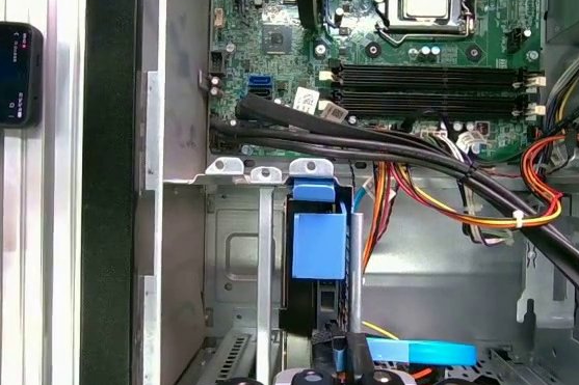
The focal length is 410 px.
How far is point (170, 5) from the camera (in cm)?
22.8
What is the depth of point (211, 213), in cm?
31.6
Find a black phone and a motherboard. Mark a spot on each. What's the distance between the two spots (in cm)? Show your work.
Black phone: pixel (10, 45), depth ≈ 30.7 cm
Motherboard: pixel (358, 29), depth ≈ 30.4 cm
Difference across the image ≈ 26.2 cm
Depth difference = 30.7 - 30.4 = 0.3 cm
Straight-line distance = √(difference across the image² + depth difference²) = √(26.2² + 0.3²) = 26.2 cm
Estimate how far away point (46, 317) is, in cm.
32.3
